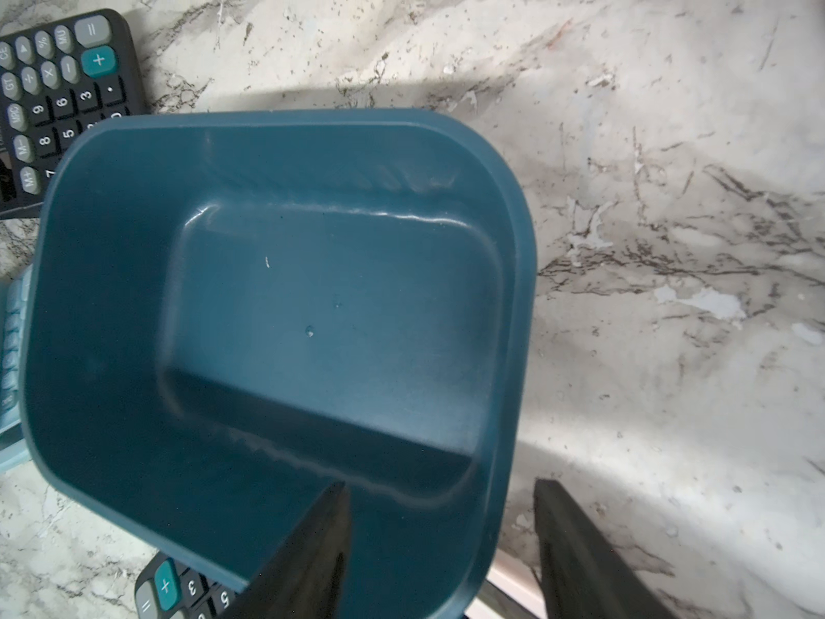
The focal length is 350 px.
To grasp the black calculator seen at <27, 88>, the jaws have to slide left.
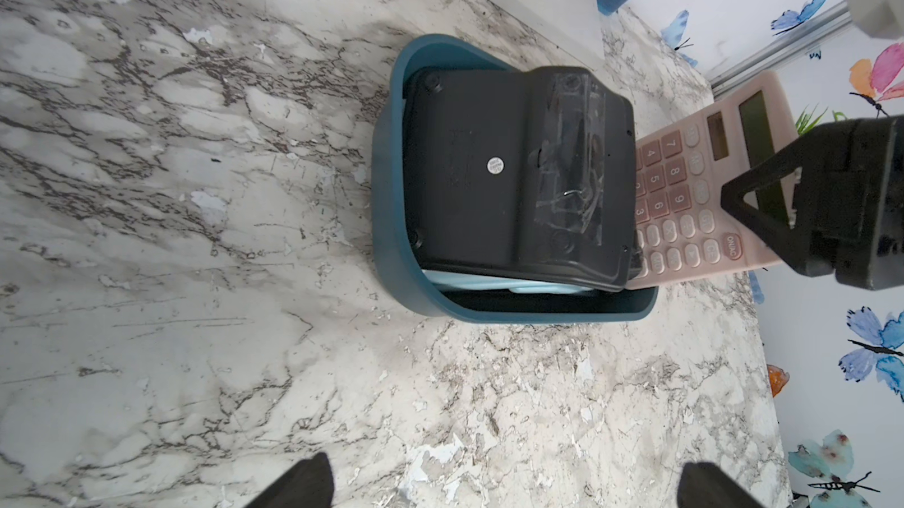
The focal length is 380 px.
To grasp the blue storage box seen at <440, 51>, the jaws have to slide left.
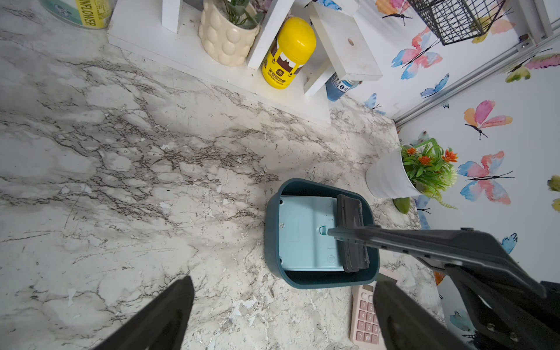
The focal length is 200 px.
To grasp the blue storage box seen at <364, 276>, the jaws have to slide right.
